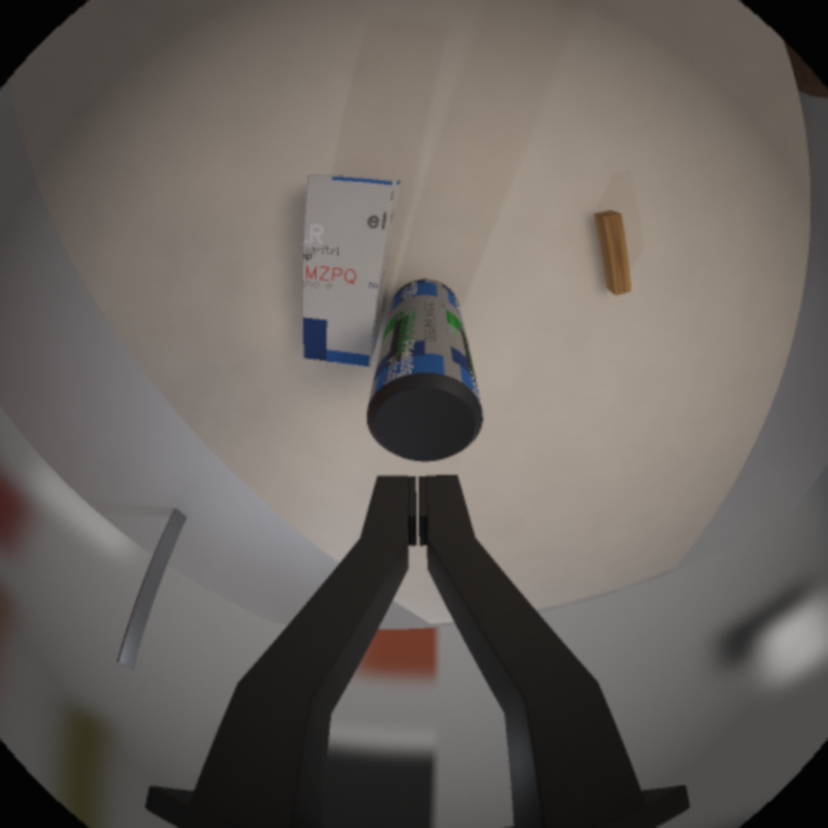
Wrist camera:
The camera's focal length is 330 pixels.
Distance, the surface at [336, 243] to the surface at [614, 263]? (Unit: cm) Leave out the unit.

19.5

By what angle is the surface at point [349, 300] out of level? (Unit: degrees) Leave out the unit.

0

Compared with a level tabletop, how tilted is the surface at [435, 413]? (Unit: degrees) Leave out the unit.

0

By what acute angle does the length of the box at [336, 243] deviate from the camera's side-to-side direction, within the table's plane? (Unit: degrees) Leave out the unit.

81

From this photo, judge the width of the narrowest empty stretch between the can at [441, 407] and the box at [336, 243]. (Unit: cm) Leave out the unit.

0.7

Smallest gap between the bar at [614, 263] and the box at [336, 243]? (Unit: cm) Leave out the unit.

14.1

